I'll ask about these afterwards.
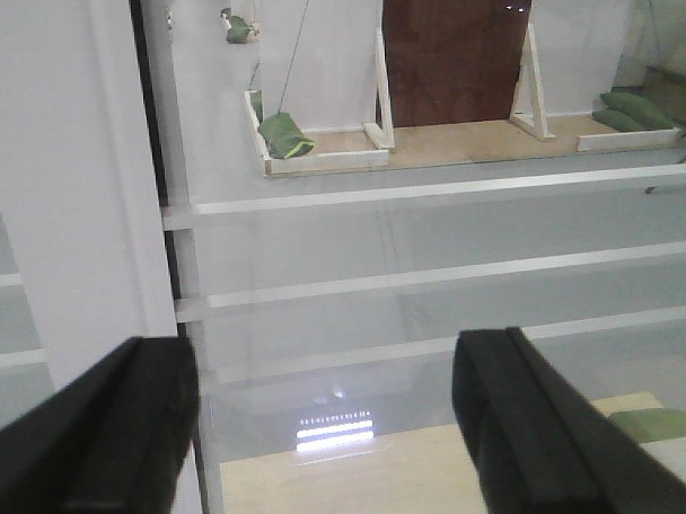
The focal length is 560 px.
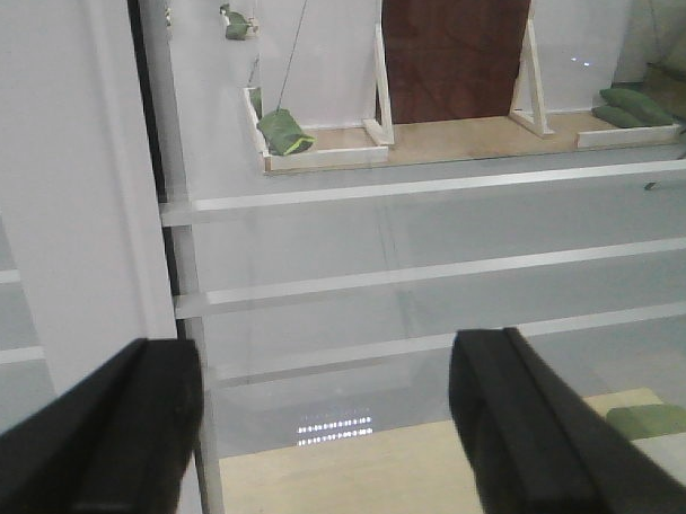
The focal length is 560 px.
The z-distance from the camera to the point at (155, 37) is 29.1 cm.
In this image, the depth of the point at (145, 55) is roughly 28.3 cm.
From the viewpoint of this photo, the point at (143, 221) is 30.8 cm away.
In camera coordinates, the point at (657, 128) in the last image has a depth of 38.5 cm.
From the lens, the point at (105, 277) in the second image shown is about 32.1 cm away.
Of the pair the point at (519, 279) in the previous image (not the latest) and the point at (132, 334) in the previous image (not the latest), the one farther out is the point at (519, 279) in the previous image (not the latest).
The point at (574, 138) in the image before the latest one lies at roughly 38.1 cm from the camera.
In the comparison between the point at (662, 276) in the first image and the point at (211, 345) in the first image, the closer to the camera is the point at (211, 345) in the first image.
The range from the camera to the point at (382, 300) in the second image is 38.5 cm.
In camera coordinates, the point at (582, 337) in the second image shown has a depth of 46.8 cm.
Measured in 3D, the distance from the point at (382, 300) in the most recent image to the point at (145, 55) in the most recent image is 21.3 cm.
